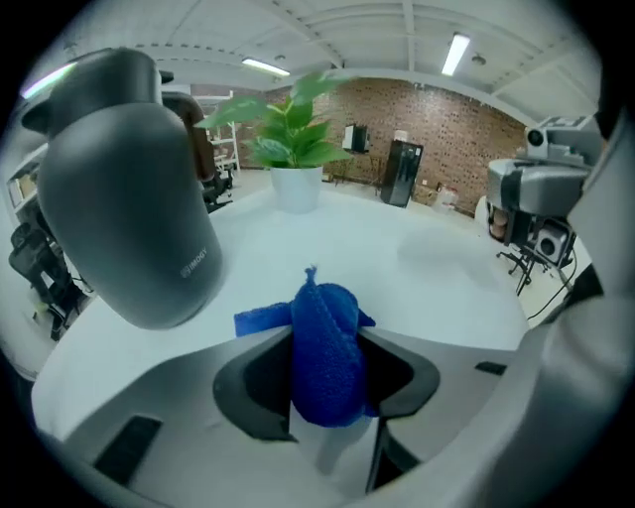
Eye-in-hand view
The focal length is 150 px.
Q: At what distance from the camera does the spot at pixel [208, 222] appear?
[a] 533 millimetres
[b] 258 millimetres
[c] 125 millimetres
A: c
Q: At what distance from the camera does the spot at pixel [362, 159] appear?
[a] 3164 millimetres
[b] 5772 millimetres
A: a
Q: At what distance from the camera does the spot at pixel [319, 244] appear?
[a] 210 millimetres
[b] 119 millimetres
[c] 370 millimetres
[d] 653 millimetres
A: a
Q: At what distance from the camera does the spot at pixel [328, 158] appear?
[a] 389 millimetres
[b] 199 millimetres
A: b
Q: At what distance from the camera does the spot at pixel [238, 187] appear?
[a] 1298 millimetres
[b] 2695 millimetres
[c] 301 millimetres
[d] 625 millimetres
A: b
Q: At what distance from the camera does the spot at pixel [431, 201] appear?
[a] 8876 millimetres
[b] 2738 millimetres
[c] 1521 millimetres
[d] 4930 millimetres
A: b
